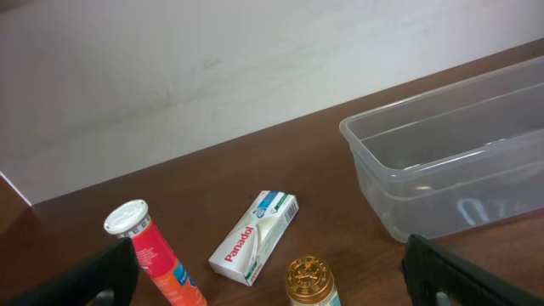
1. left shift needed to align gripper with the small gold-capped jar at (308, 275)?
no
2. How far ahead of the fingertips is the white Panadol box at (239, 258), measured along the gripper's pointing direction?
Something like 13.9 centimeters.
3. Where is the container at (446, 145) left-right relative to the gripper fingers, and how far?
It's 22.6 centimeters to the right.
4. How should I move — left/right, up/down — so the gripper aims at the white Panadol box at (239, 258)?
Jog 3.5 centimeters to the left and 15.3 centimeters down.
5. In its own camera frame, must the tool tip rise or drop to point straight at the small gold-capped jar at (308, 275)?
Shift down.
6. Which direction and how far sideways to align the fingertips with the white cap at (125, 217)?
About 10.8 centimeters to the left, I think.
7. how far till the fingertips are even with the small gold-capped jar at (308, 275)
8.0 centimeters or so.
